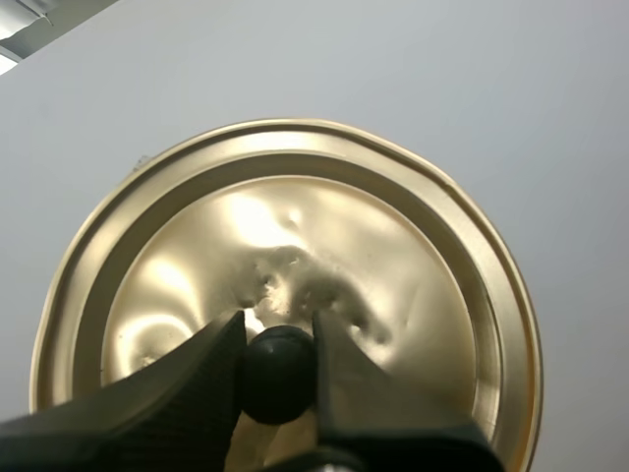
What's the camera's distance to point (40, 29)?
392 mm
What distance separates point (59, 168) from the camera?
313 mm
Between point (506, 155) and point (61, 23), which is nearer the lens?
Point (506, 155)
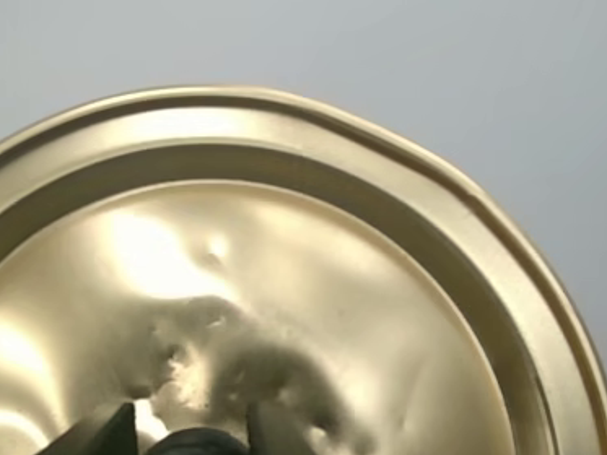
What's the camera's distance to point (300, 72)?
314 mm
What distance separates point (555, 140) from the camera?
302 mm
